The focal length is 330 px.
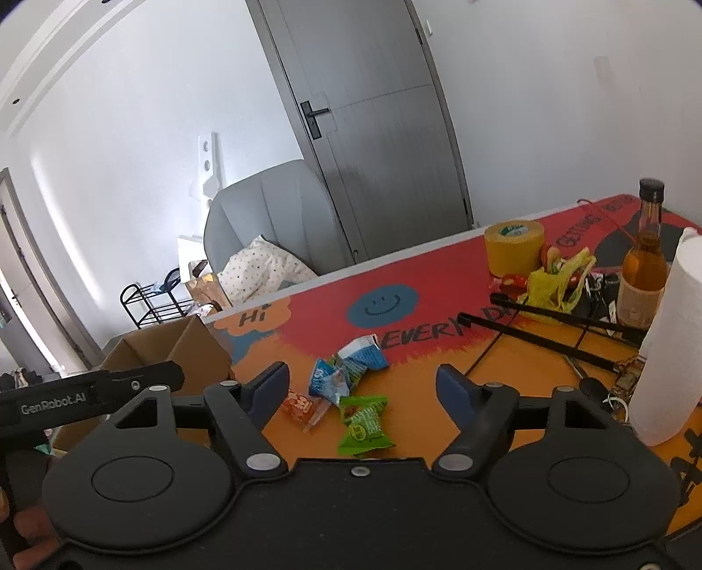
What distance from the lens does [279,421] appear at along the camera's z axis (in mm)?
307

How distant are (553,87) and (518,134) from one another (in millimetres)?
331

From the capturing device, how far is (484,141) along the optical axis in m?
1.321

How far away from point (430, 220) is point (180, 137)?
65.54 inches

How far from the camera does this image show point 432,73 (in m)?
1.537

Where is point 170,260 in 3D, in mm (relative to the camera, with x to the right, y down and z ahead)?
(-1353, -203, 2034)

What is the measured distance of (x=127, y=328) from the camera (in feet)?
7.668

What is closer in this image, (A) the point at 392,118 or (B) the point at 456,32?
(B) the point at 456,32

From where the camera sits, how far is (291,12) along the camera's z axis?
4.333 ft

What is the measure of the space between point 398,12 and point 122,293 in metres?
2.643

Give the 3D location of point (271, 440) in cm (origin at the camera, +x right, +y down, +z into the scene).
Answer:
(-8.7, 14.7, 28.7)

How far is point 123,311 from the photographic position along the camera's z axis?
2252 mm

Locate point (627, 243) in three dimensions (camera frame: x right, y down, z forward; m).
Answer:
(0.380, -0.066, 0.350)

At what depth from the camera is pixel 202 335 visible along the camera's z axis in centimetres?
33.0

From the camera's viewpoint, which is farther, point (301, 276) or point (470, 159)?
point (470, 159)

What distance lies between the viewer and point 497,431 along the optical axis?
6.7cm

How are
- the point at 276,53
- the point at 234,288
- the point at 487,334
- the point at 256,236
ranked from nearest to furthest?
1. the point at 487,334
2. the point at 234,288
3. the point at 256,236
4. the point at 276,53

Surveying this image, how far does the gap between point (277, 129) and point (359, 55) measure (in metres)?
0.634

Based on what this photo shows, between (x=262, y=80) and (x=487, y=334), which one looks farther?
(x=262, y=80)

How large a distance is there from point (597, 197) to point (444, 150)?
1269 millimetres

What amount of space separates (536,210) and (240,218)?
3.463 feet

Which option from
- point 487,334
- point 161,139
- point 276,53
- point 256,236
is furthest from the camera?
point 161,139

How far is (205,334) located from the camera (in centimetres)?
33.4
